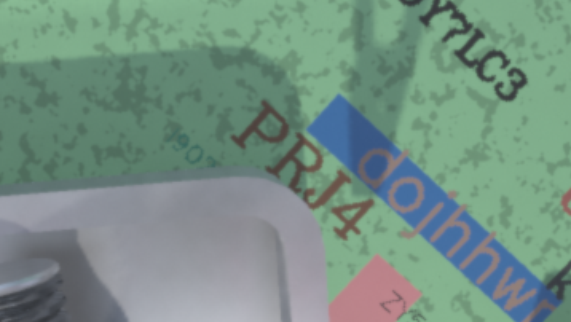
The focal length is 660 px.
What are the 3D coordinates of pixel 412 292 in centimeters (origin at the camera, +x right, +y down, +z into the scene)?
(3.2, 3.3, 16.8)

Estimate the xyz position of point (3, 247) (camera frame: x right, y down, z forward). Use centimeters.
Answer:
(-6.8, 2.1, 15.2)

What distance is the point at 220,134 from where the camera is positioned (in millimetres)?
159

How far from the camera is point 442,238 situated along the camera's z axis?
16.8 centimetres

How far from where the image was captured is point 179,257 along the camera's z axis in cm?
15.7

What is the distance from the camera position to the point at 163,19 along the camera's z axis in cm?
15.5

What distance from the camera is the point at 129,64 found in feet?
0.509

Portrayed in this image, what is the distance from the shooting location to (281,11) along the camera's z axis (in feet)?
0.520

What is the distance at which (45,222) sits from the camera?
0.130m

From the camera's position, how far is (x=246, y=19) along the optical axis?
0.158 m
